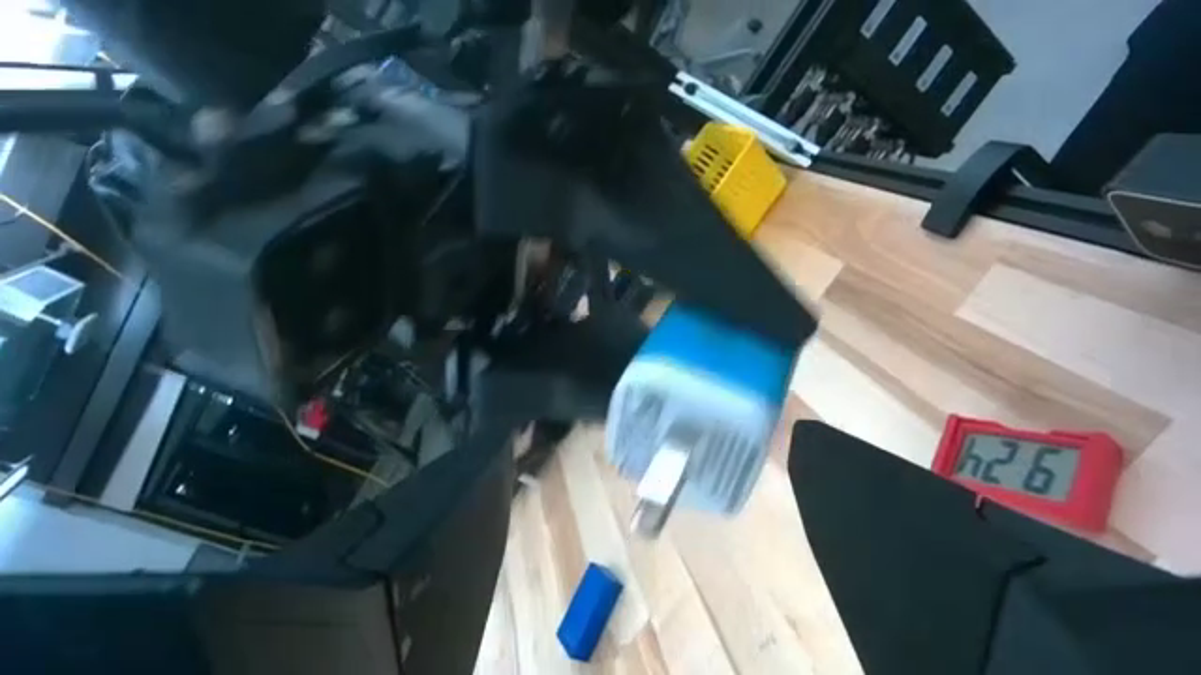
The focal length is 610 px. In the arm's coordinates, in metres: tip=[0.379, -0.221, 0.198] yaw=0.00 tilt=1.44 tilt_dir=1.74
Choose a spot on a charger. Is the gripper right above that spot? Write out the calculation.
Charger: at (699, 417)
Spot straight below the gripper: below the picture
Offset right in the picture ≈ 0.004 m
Offset up in the picture ≈ 0.013 m
Picture right, in the arm's axes = (cos(yaw), sin(yaw)) = (cos(0.00), sin(0.00)) = (1.000, 0.000)
Picture up, in the arm's axes = (-sin(yaw), cos(yaw)) = (0.000, 1.000)
Move = offset right × picture right + offset up × picture up = 0.004 × (1.000, 0.000) + 0.013 × (0.000, 1.000) = (0.004, 0.013) m
Goal = tip + move = (0.379, -0.221) + (0.004, 0.013) = (0.383, -0.208) m
Distance to move = √(0.004² + 0.013²) = 0.014 m
Lined up (within 0.02 m)? 0.014 < 0.02, so yes
